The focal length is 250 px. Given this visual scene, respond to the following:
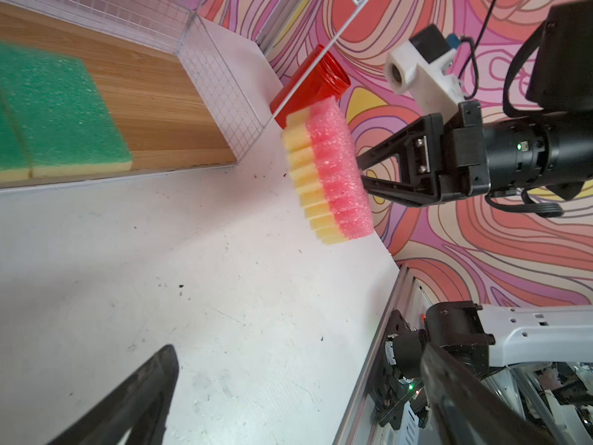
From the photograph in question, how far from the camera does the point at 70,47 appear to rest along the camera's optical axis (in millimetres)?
265

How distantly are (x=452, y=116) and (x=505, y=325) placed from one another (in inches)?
10.76

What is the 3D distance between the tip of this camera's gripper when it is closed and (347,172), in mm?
118

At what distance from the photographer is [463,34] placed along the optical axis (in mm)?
499

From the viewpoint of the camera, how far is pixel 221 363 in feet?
0.772

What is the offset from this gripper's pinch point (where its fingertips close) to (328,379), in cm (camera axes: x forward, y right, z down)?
(21.7, 3.9, 13.4)

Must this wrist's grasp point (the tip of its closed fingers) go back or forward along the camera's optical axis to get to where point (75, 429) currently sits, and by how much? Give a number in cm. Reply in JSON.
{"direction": "back", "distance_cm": 3.6}

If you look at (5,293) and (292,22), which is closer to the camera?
(5,293)

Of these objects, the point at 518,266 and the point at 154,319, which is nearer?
the point at 154,319

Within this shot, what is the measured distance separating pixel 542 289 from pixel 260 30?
3.039 ft

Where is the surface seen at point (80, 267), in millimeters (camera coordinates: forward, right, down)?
(197, -170, 33)

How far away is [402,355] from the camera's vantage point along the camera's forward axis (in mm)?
387

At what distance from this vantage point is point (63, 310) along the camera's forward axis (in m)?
0.179

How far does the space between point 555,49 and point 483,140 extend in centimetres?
7.5

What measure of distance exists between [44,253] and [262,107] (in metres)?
0.446

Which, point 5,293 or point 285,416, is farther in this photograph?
point 285,416

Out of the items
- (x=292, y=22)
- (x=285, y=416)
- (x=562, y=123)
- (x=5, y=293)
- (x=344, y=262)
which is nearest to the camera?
(x=5, y=293)

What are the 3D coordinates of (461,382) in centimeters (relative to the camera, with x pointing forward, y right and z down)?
(7.4, 4.9, 4.5)

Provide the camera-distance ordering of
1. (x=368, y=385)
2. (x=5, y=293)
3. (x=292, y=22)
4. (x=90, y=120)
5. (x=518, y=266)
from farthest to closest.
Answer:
(x=292, y=22) → (x=518, y=266) → (x=368, y=385) → (x=90, y=120) → (x=5, y=293)

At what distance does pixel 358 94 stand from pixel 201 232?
545mm

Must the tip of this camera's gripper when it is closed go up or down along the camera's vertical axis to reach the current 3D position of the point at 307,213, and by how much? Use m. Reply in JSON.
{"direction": "up", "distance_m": 0.056}

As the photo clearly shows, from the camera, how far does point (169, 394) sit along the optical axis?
9.1 centimetres

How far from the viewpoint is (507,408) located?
0.065 m

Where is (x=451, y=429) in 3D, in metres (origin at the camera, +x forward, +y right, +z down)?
(0.080, 0.050, 0.062)

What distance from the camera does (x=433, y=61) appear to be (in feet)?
0.706

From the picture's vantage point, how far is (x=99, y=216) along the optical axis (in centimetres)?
22.3

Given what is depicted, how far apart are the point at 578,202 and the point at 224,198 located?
657 mm
